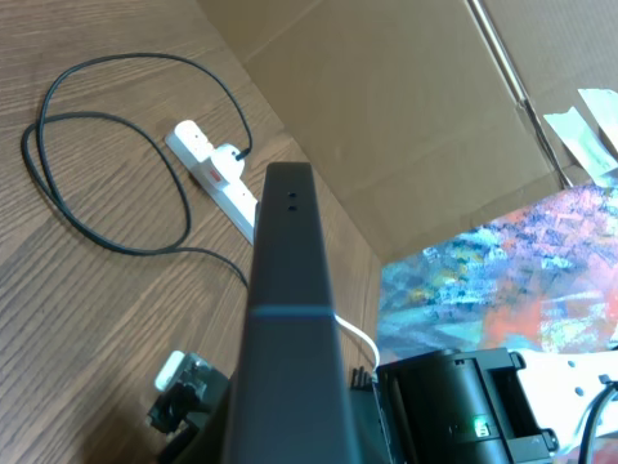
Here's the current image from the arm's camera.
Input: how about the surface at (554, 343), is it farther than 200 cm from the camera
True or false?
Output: false
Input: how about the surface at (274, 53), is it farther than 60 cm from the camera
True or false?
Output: true
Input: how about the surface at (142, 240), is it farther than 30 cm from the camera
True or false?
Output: true
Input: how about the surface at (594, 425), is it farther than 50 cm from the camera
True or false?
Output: false
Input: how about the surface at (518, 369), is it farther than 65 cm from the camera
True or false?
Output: false
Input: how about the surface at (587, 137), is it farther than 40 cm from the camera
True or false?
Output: true
